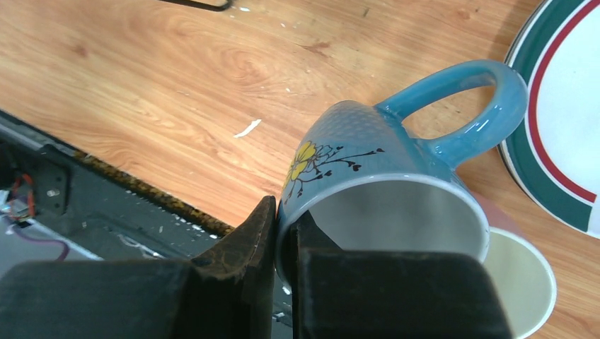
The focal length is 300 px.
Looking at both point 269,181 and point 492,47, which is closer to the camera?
point 492,47

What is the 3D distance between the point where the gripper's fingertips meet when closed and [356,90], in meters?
0.149

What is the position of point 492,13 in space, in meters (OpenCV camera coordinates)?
(0.142, -0.112, 0.218)

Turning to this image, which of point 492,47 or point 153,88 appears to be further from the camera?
point 153,88

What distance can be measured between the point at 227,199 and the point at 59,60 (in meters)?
0.247

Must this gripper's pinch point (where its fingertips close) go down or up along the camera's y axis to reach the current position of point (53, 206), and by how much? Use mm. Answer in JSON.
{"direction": "down", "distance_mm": 33}

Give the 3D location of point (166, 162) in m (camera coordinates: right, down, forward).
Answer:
(-0.144, -0.006, 0.336)

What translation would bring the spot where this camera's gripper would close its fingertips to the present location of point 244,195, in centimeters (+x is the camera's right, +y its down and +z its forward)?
(-4.9, 1.2, 17.0)

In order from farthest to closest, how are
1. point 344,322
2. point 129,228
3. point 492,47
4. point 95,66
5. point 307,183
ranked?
point 129,228 > point 95,66 > point 492,47 > point 307,183 > point 344,322

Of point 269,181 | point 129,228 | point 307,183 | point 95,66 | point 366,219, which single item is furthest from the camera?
point 129,228

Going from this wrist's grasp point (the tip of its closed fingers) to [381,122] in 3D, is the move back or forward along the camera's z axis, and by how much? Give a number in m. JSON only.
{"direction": "back", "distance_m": 0.022}

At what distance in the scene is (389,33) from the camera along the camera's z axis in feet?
0.788

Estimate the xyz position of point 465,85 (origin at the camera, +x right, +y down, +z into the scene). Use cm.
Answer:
(6.7, -3.3, 11.9)

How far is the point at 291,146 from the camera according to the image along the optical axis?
0.950ft

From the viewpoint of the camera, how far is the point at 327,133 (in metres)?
0.130

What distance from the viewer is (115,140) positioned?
13.68 inches

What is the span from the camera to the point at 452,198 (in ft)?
0.383

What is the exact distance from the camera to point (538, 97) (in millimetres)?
206

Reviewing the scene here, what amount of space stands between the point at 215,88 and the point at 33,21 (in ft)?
0.760

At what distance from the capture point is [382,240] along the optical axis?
0.147 metres

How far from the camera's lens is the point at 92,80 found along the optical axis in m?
0.333

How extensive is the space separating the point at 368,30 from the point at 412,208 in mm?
166

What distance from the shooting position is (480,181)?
251 mm

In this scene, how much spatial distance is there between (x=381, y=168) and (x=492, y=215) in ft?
0.415

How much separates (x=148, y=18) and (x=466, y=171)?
1.072 ft

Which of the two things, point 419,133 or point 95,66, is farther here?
point 95,66

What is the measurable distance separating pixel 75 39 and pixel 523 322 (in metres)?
0.462
